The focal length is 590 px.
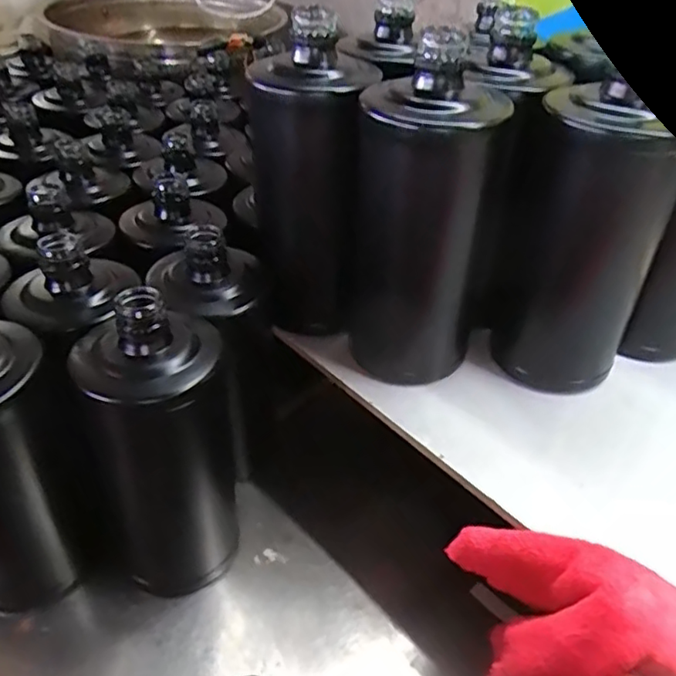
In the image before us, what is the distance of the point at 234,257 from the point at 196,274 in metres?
0.043

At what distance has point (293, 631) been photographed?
14.53 inches

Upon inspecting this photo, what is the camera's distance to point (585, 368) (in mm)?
381

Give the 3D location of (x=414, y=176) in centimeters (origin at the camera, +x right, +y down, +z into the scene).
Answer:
(4.1, -8.7, 32.1)

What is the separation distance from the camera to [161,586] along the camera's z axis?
0.380 metres

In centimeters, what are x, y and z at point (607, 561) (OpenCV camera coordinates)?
(11.9, 9.9, 26.2)

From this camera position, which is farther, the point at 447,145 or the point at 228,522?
the point at 228,522

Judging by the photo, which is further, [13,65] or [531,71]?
[13,65]

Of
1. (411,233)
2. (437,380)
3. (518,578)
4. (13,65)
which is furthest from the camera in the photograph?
(13,65)

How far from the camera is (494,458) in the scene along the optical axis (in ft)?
1.125

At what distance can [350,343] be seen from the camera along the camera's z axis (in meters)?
0.411

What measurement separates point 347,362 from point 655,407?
0.656 feet

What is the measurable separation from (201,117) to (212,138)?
0.067 ft

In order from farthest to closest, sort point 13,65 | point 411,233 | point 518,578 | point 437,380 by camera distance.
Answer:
point 13,65, point 437,380, point 411,233, point 518,578

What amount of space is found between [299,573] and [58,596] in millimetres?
152

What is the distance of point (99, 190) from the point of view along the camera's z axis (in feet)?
1.532

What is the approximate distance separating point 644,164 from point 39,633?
17.05 inches

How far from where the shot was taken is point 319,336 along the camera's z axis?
1.382 feet

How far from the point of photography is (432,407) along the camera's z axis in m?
0.373

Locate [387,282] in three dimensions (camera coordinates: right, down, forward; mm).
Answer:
(32, -36, 379)

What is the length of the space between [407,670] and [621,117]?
1.090ft

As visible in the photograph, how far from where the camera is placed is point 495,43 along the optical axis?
1.140 feet

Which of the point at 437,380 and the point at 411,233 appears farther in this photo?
the point at 437,380
